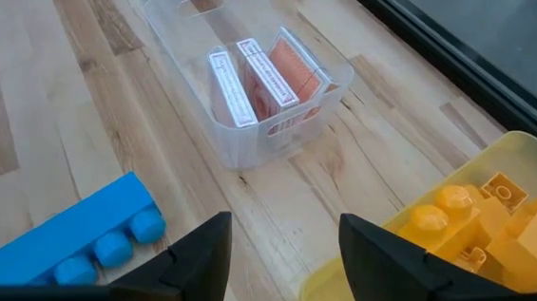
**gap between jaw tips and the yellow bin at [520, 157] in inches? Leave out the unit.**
11

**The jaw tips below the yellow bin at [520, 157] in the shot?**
yes

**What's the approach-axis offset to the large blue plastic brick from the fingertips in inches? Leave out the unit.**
4

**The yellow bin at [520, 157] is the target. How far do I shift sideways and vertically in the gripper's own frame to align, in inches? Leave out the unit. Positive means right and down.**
9, 1

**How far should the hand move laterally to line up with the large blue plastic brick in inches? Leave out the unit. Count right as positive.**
-7

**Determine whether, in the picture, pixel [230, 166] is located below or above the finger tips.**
above

